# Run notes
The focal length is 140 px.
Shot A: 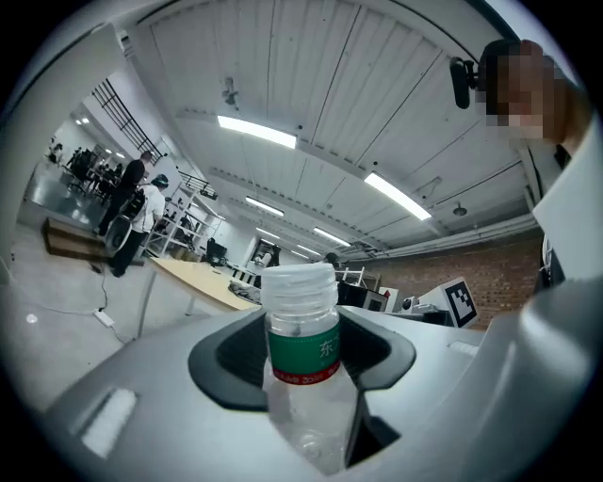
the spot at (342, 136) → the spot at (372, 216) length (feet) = 6.5
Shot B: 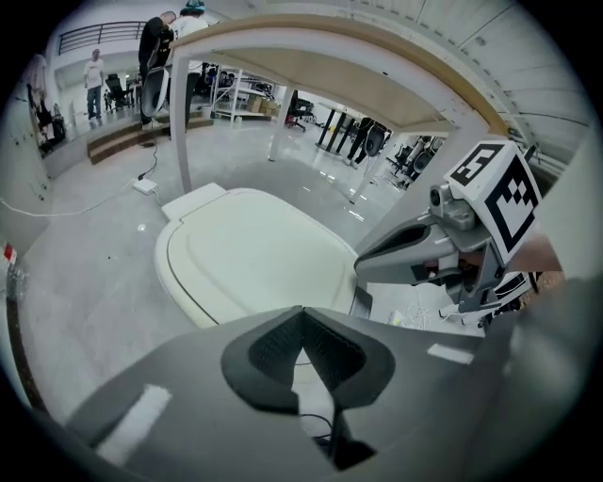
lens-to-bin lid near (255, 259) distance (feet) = 0.5
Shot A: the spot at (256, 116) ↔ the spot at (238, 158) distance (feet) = 4.5
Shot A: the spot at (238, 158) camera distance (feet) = 9.3
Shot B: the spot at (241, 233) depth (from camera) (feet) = 0.5
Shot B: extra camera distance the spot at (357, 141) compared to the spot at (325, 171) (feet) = 1.2
